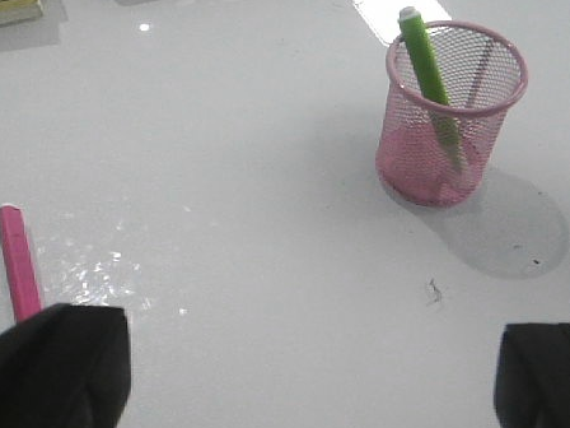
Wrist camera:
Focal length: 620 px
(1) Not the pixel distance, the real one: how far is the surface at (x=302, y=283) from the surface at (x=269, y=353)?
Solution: Approx. 5cm.
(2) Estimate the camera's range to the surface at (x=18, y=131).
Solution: Approx. 49cm.
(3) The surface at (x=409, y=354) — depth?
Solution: Approx. 38cm.
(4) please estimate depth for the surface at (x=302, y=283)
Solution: Approx. 41cm.
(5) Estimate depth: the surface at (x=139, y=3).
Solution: Approx. 59cm.
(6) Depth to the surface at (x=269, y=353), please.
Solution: Approx. 38cm.
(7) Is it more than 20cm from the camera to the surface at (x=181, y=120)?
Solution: Yes.
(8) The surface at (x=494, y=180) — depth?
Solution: Approx. 46cm.
